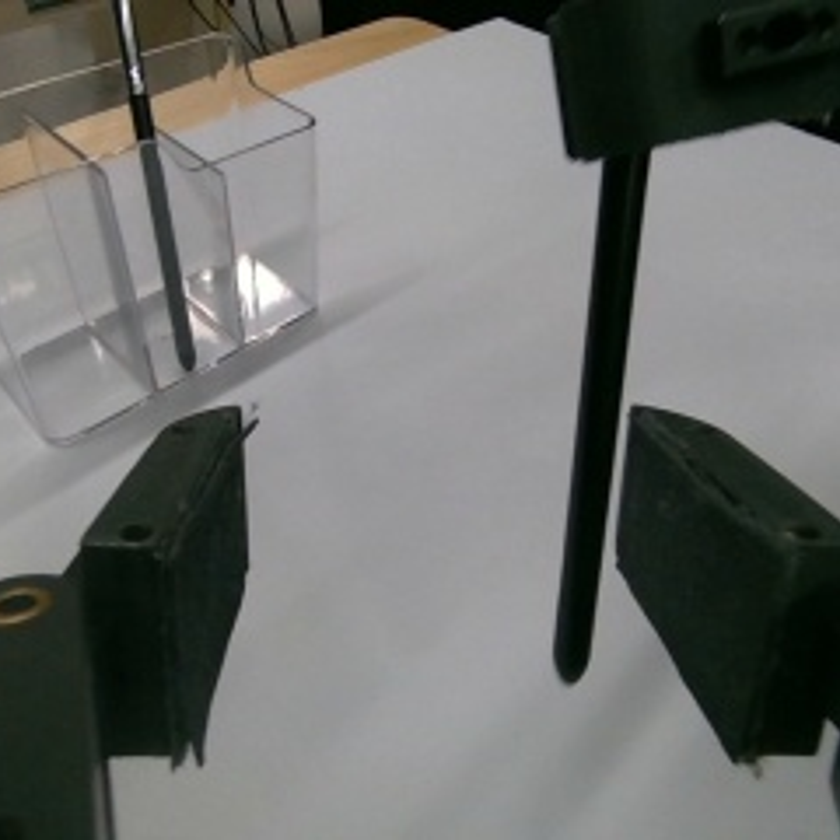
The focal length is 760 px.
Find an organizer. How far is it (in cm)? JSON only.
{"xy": [8, 148], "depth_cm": 25.5}
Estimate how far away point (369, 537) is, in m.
0.25
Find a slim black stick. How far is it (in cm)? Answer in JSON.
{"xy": [621, 183], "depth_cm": 11.3}
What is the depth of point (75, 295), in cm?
24.3
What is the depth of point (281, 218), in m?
0.28
